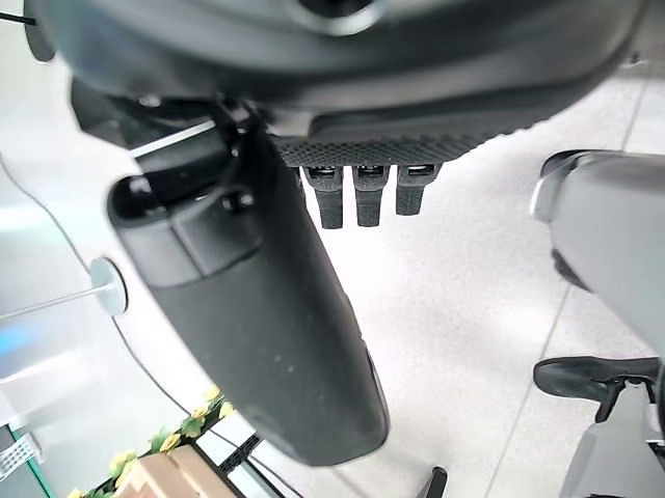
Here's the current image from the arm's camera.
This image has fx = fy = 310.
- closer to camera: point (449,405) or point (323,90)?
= point (323,90)
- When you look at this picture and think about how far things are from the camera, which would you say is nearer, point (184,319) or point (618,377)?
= point (184,319)
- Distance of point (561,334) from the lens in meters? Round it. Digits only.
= 0.51
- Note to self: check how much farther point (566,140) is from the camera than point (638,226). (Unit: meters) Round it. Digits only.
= 0.30
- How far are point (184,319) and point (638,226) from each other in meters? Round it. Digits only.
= 0.20
